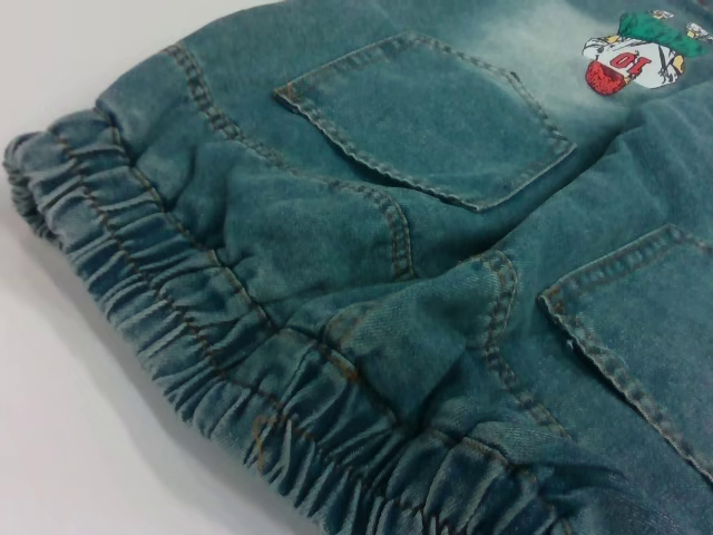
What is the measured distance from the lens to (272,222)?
26.7 centimetres

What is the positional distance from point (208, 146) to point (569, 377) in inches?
6.84

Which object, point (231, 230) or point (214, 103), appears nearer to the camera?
point (231, 230)

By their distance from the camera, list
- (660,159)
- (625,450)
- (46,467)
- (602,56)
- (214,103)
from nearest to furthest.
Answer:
(46,467) → (625,450) → (214,103) → (660,159) → (602,56)

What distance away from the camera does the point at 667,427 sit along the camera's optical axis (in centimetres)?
26.3

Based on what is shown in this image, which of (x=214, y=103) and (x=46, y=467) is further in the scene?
(x=214, y=103)

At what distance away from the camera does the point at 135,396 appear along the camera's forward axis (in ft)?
0.76

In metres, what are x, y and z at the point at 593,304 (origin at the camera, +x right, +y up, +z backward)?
(0.104, -0.015, -0.291)

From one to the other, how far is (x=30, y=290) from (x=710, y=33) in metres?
0.48

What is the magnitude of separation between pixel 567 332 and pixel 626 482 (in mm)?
65

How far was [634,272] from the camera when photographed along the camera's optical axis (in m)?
0.31

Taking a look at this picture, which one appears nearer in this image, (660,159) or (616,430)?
(616,430)

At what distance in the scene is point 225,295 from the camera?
247 mm

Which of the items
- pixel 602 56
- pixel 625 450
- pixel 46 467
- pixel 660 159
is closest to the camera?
pixel 46 467

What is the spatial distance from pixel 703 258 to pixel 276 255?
8.31 inches

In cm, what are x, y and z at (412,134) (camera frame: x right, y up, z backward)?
(3.1, 6.7, -33.3)

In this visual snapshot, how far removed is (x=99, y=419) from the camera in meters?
0.22

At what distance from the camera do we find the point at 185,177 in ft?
0.90

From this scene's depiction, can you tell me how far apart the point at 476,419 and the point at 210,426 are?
90mm

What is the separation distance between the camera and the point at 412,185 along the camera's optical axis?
0.30 meters

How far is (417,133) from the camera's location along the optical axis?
1.098 feet

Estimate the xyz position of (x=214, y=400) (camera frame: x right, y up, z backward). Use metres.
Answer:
(-0.044, -0.042, -0.222)

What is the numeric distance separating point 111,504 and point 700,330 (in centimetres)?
24.9
